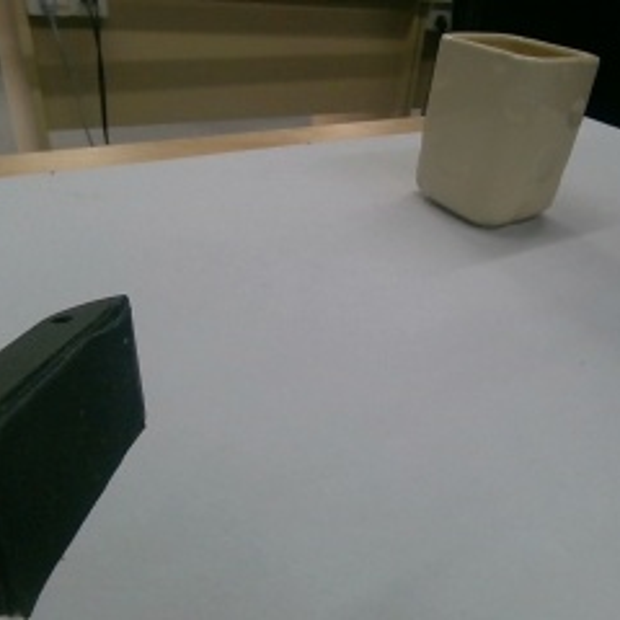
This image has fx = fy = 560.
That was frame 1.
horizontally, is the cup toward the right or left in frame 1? right
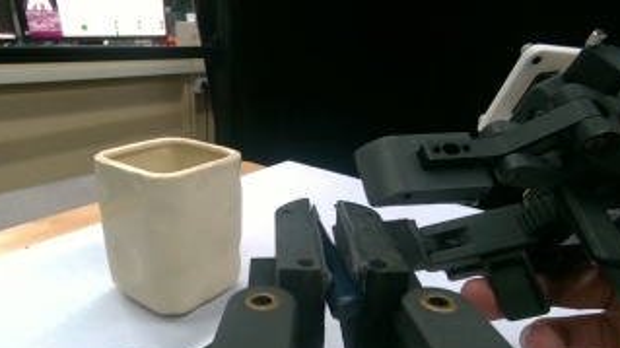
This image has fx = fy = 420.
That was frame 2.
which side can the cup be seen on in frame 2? left
